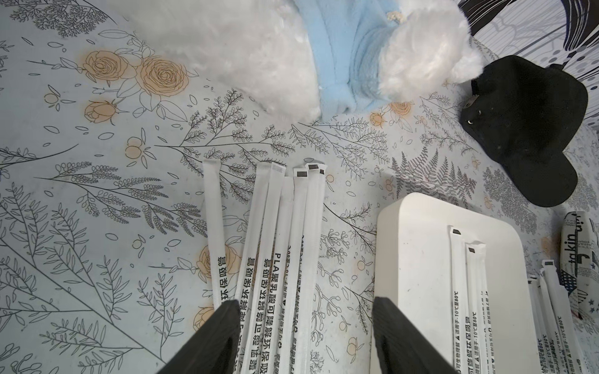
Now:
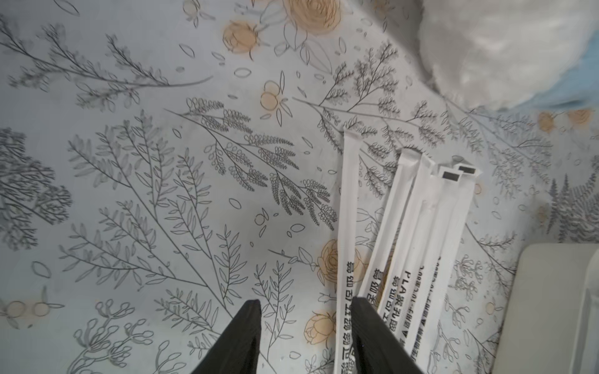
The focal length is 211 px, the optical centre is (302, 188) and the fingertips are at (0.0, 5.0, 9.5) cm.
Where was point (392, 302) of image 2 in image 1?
[266, 280]
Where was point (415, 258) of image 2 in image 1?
[282, 241]
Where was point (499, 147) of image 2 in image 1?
[342, 145]
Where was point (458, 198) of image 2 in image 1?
[309, 189]
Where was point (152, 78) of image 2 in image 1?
[20, 156]
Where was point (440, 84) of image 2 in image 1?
[272, 112]
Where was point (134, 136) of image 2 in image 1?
[6, 204]
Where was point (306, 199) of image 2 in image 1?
[179, 219]
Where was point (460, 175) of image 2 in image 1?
[308, 171]
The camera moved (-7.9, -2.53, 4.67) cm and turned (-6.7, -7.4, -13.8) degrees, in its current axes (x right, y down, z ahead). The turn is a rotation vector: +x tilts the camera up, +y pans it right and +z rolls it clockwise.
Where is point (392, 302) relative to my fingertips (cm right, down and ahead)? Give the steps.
Match in image 1: (266, 280)
Lens distortion: small
With the camera's turn undone = (266, 280) rotated by (6.7, 7.4, 13.8) degrees = (277, 243)
Shift in x = 277 - 392 = -115 px
Pixels from centre = 277 - 302 = -25 px
Depth = (focal length * move right - pixels from centre * move ahead) / shift = (211 * (-7.9) - (-25) * 4.67) / (-115) = (-1666.9 - (-116.75)) / (-115) = -1550.15 / (-115) = 13.5 cm
Right of the camera ~ 5.7 cm
Down from the camera ~ 6.8 cm
From the fingertips = (right, down, depth) - fingertips = (5.7, 6.8, 13.5) - (0.0, 5.0, 9.5) = (5.7, 1.8, 4.0) cm
Between the fingers? no
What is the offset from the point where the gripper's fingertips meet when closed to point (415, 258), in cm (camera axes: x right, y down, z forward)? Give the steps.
Match in image 1: (282, 241)
Lens distortion: small
With the camera's turn undone = (282, 241) rotated by (6.7, 7.4, 13.8) degrees = (300, 212)
Shift in x = 300 - 415 = -115 px
Pixels from centre = 300 - 302 = -2 px
Depth = (focal length * move right - pixels from centre * move ahead) / shift = (211 * (-7.9) - (-2) * 4.67) / (-115) = (-1666.9 - (-9.34)) / (-115) = -1657.56 / (-115) = 14.4 cm
Right of the camera ~ 7.7 cm
Down from the camera ~ 4.5 cm
From the fingertips = (right, down, depth) - fingertips = (7.7, 4.5, 14.4) - (0.0, 5.0, 9.5) = (7.7, -0.5, 4.9) cm
Between the fingers? no
